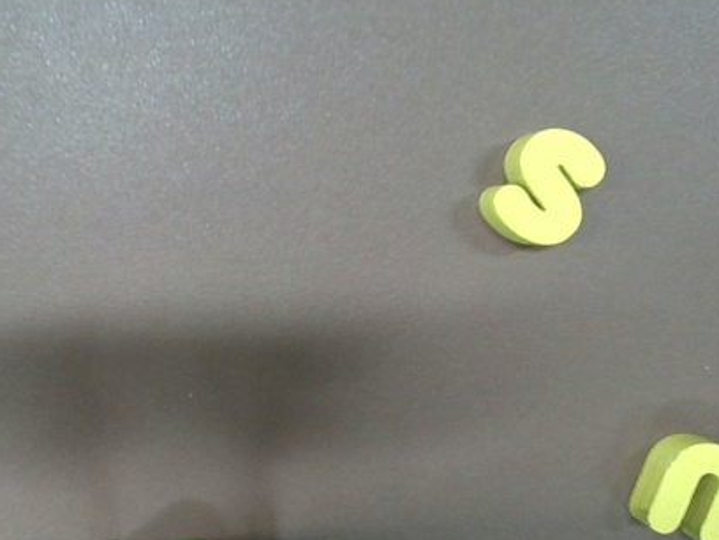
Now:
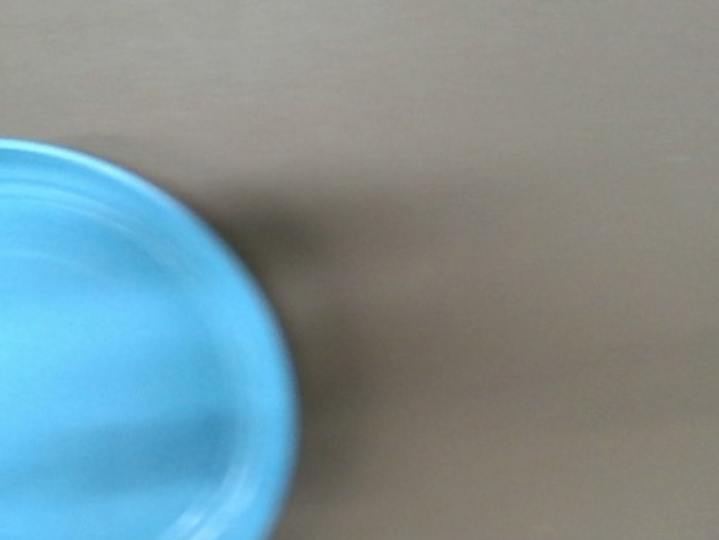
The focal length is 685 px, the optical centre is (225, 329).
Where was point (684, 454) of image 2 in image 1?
[215, 241]
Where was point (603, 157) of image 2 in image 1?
out of view
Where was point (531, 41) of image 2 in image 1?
out of view
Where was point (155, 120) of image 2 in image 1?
out of view
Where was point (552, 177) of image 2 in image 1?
out of view
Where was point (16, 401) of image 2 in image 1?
out of view
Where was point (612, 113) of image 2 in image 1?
out of view
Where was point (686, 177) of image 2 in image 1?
out of view
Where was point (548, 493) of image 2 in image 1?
out of view
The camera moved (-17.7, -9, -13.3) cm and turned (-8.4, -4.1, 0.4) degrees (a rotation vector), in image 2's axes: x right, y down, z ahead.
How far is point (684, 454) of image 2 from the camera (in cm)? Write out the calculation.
Match in image 1: (215, 241)
Lens distortion: small
Without the rotation = (215, 241) rotated by (8.4, 4.1, -0.4) degrees = (264, 136)
Disparity in x = 264 - 684 = -420 px
Pixels from centre = 264 - 225 = 39 px
Depth = (focal length * move right - pixels from centre * move ahead) / disparity = (685 * (-17.7) - 39 * (-13.3)) / (-420) = (-12124.5 - (-518.7)) / (-420) = -11605.8 / (-420) = 27.6 cm
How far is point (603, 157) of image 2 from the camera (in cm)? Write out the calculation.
Match in image 1: out of view, so can't triangulate
Depth by eye ≈ 23.8 cm
